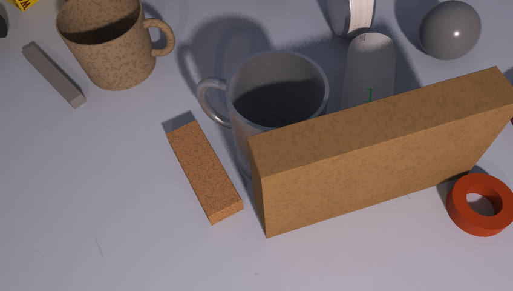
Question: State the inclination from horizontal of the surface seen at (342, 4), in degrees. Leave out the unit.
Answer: 89

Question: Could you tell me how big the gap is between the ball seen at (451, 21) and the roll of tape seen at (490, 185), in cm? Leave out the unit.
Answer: 14.3

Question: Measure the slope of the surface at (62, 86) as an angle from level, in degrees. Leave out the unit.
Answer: 0

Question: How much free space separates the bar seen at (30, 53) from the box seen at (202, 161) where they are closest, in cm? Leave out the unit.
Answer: 12.3

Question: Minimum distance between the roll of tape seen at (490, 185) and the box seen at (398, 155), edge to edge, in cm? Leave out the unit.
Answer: 0.5

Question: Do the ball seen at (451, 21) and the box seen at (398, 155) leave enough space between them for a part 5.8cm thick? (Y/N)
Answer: Y

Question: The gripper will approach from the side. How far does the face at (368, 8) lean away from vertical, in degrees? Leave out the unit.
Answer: 26

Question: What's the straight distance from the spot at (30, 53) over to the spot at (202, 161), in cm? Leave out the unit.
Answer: 28.2

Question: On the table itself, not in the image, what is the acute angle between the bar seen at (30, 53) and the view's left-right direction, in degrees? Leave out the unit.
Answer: 45

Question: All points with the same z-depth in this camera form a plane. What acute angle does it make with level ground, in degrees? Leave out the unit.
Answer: 32

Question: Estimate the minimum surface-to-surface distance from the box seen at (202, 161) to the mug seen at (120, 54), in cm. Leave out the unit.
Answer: 9.6

